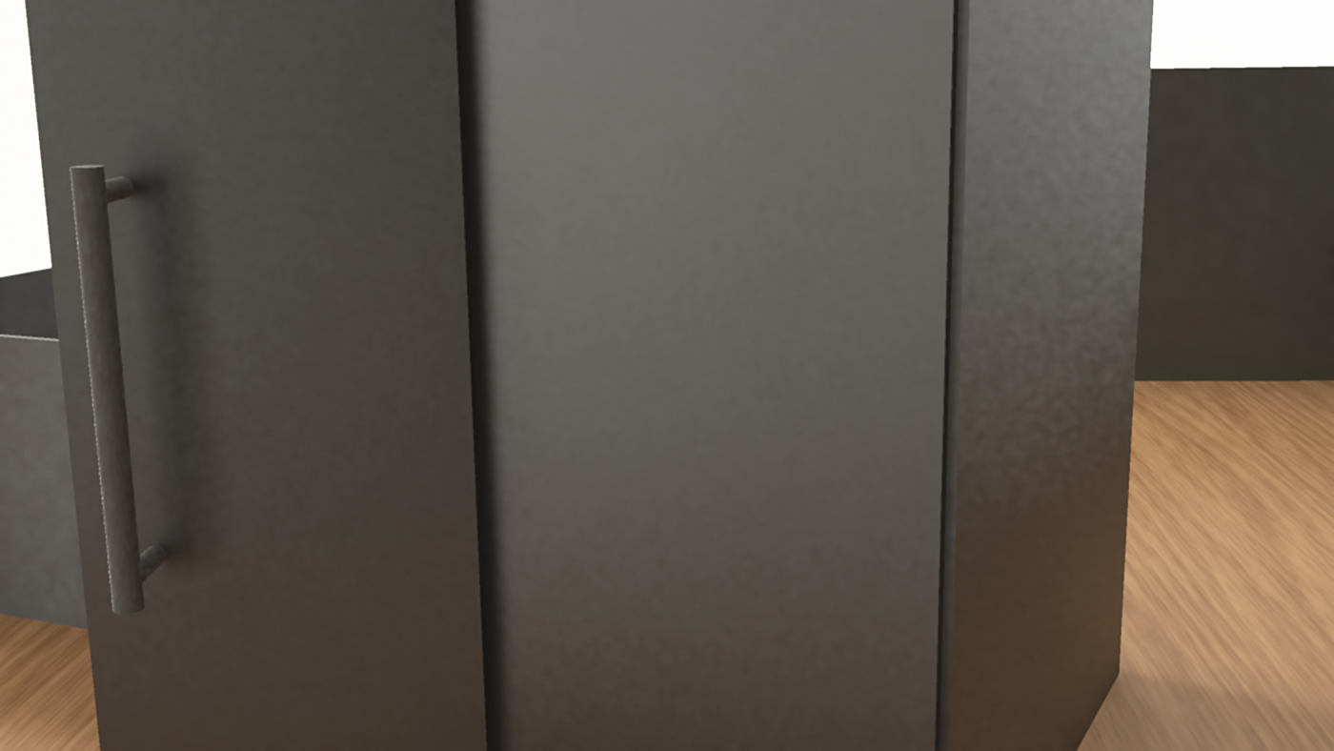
### I need to know which is nearer the camera, the spot at pixel <510, 716> or the spot at pixel <38, 402>. Answer in JSON.
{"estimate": "spot at pixel <510, 716>"}

### The spot at pixel <803, 622> closer than 10 inches to the lens? Answer in JSON.
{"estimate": false}

### the camera and the spot at pixel <187, 411> less than 14 inches apart? Answer in JSON.
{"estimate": false}

